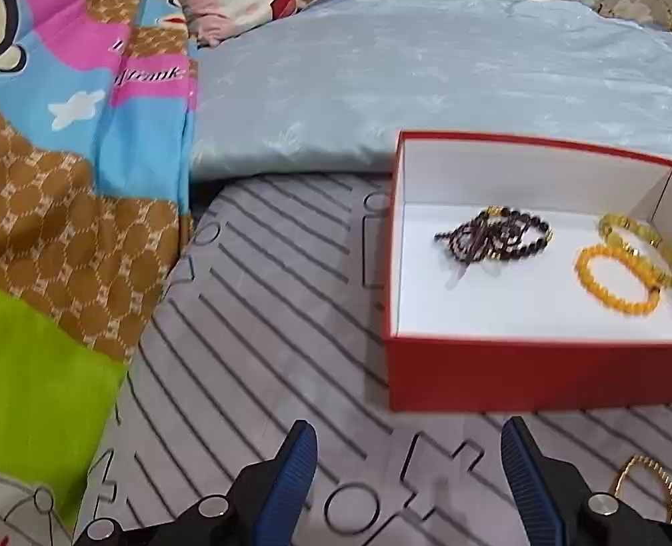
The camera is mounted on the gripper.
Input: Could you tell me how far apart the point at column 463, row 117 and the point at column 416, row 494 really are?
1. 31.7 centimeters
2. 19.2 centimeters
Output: 1.
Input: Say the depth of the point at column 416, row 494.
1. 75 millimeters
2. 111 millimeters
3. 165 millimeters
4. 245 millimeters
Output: 3.
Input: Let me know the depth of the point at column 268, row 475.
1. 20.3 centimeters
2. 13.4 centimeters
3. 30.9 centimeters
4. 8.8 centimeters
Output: 4.
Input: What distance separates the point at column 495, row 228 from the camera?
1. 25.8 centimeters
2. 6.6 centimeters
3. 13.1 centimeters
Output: 1.
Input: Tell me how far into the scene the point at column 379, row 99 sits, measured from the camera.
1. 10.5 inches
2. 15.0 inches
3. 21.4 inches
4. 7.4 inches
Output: 2.
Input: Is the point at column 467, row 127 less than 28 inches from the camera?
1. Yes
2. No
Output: 1.
